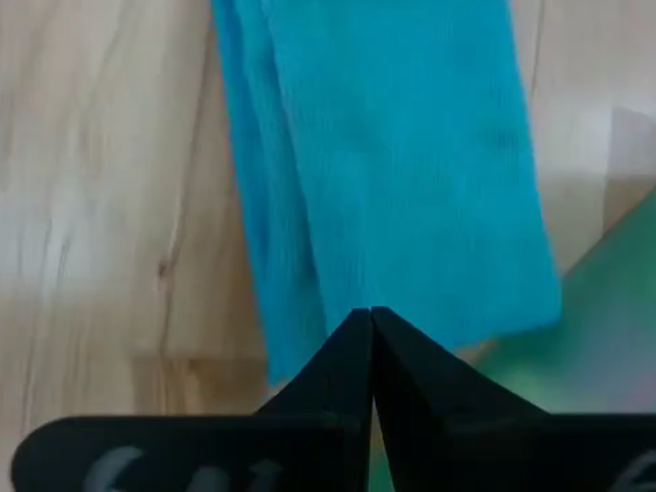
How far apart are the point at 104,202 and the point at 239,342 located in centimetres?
5.5

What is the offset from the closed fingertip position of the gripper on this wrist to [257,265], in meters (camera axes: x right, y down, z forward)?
(-0.030, -0.014, 0.020)

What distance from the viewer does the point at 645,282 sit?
0.494 ft

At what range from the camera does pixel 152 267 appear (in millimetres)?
125

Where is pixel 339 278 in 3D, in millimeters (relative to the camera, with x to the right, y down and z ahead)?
(3, 9, 126)

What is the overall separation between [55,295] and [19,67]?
0.061 meters

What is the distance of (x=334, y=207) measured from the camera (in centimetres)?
12.7

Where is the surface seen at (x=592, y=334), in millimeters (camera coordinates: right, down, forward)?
(87, 29, 144)

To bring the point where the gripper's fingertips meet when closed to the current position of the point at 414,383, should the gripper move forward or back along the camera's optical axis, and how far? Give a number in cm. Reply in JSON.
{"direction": "back", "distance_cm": 4.2}

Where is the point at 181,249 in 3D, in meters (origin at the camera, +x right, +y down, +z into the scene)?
(-0.042, 0.001, 0.128)

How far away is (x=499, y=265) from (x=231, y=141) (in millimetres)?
93

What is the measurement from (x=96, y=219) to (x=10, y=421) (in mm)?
57

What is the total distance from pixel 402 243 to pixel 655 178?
0.142 m

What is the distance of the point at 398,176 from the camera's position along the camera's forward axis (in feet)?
0.440

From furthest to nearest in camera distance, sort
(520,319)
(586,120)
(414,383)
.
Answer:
1. (586,120)
2. (520,319)
3. (414,383)

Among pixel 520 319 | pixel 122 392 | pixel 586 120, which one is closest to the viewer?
pixel 122 392

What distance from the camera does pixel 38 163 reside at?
117mm

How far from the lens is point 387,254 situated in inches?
5.14

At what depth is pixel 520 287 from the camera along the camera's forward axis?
0.146 m

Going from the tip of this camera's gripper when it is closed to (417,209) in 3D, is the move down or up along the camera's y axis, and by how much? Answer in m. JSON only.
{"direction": "up", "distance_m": 0.031}

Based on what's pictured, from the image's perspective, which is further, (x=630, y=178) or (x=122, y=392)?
(x=630, y=178)

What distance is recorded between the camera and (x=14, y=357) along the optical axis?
0.372ft

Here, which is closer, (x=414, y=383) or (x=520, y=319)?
(x=414, y=383)

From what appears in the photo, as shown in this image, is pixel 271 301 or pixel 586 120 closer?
pixel 271 301

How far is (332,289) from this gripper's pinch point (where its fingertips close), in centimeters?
2.0

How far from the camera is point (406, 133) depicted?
0.446ft

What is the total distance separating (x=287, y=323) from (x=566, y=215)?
0.403 feet
